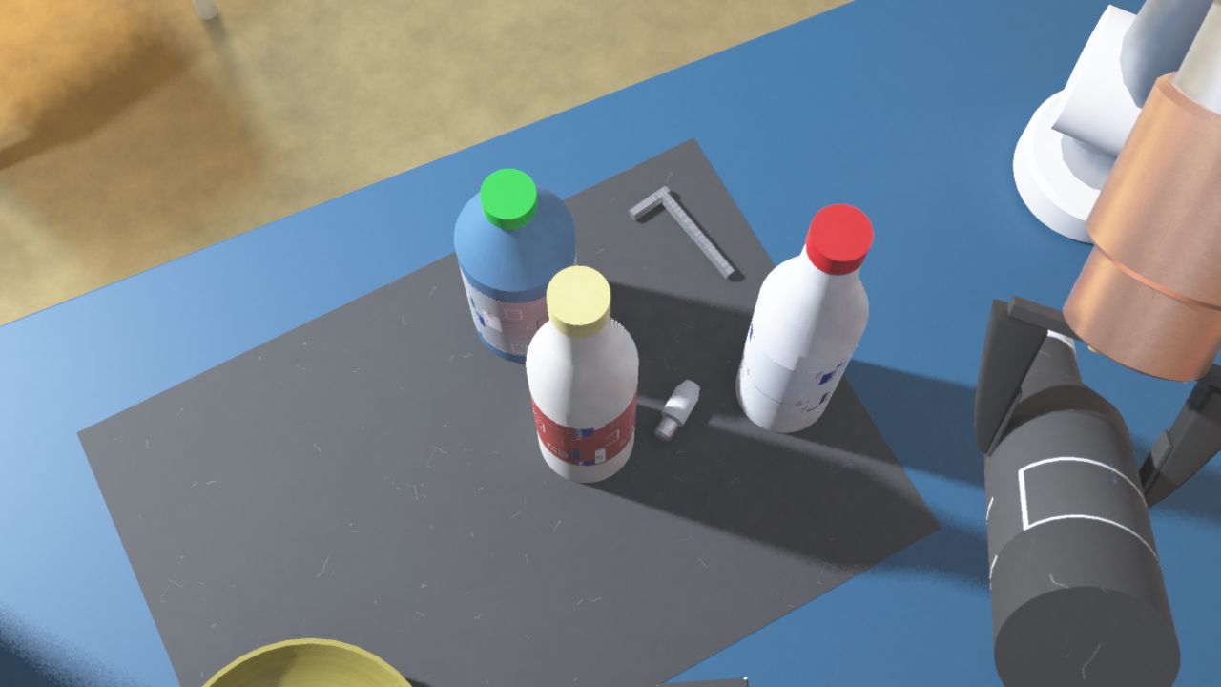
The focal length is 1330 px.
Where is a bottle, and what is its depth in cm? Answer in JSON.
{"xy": [806, 324], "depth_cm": 69.0}
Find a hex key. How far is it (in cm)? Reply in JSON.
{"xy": [686, 225], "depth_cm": 88.0}
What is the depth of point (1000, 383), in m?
0.529
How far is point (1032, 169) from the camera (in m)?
0.867
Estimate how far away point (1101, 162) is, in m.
0.833
